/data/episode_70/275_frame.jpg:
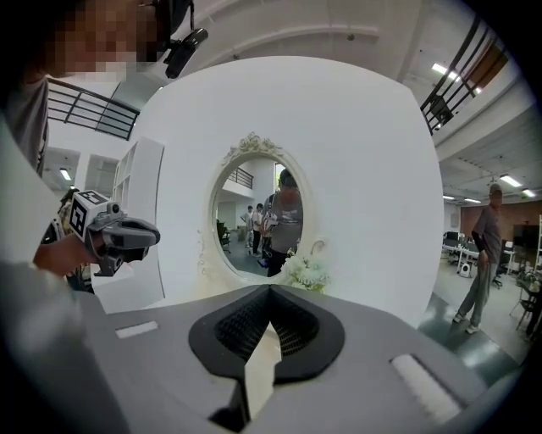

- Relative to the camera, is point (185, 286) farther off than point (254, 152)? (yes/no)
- yes
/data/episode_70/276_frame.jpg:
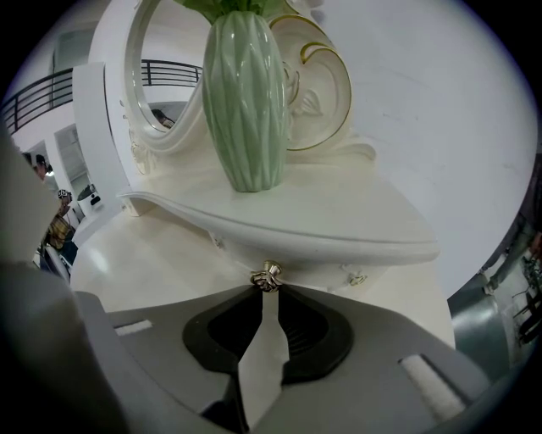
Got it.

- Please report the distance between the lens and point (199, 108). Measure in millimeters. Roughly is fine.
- 156mm
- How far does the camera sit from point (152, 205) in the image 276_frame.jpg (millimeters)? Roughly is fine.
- 339mm
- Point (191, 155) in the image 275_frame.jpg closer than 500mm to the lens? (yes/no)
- no
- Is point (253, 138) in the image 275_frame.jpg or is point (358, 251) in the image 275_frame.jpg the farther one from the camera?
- point (253, 138) in the image 275_frame.jpg
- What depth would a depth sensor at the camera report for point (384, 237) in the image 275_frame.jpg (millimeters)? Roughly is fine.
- 448mm
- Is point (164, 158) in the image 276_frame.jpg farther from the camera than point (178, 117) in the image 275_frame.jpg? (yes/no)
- no
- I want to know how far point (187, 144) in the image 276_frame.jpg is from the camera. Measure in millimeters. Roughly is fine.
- 219mm
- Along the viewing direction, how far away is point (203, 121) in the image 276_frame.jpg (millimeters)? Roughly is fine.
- 176mm
